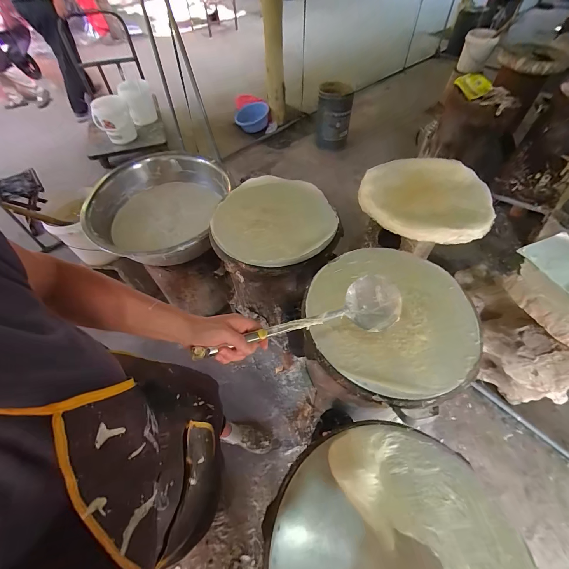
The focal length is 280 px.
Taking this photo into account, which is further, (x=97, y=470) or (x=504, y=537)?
(x=504, y=537)

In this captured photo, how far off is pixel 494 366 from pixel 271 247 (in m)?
1.263

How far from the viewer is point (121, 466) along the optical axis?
247 millimetres

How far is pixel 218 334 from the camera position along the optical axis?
1.355 feet

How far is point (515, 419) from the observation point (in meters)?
1.316

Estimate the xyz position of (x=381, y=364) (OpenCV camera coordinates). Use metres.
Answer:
(0.204, 0.168, 0.599)

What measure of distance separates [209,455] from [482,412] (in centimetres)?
132.2

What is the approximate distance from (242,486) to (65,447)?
1194 millimetres

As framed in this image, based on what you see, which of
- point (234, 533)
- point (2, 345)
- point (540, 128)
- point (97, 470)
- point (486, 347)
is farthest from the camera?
point (540, 128)

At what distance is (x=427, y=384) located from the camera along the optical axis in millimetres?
575

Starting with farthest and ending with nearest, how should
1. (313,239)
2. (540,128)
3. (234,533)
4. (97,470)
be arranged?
(540,128), (234,533), (313,239), (97,470)

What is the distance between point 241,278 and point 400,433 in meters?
0.621

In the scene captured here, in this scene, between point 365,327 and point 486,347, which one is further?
point 486,347

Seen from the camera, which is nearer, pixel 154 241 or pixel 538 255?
pixel 538 255

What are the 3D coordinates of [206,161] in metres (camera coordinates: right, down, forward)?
(-0.335, -0.527, 1.217)

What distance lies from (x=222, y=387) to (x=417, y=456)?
1.044 metres

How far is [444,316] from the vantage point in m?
0.667

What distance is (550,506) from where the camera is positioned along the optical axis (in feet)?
3.664

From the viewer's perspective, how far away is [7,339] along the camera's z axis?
0.669 feet

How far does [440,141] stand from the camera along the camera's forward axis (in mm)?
2022

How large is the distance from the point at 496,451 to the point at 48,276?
1.651m

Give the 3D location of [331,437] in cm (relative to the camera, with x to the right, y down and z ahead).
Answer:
(8.8, 28.8, 53.4)

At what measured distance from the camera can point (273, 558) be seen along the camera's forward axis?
437 millimetres
